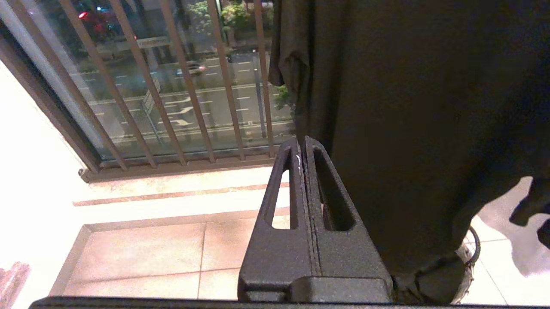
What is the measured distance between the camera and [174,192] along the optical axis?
3.666 feet

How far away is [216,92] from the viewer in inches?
38.30

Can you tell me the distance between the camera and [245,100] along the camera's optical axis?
101.2 cm

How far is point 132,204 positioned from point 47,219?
11.74 inches

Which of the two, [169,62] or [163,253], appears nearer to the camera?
[169,62]

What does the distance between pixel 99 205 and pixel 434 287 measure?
1.293 m

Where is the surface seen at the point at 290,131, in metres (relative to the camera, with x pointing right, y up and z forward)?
(0.046, 0.109, 1.150)

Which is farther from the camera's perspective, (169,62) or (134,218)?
(134,218)

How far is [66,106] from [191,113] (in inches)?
18.40

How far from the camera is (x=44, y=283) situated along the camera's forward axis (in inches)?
42.16

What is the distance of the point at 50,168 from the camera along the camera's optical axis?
1.028 meters

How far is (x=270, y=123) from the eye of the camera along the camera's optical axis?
1092 millimetres

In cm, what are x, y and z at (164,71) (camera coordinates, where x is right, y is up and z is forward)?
(-36.7, 27.8, 89.0)

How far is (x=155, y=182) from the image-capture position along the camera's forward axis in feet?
3.792

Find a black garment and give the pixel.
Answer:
(408, 128)

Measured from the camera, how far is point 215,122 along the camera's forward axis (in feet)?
3.504

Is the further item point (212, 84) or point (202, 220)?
point (202, 220)

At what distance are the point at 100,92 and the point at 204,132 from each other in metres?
0.367
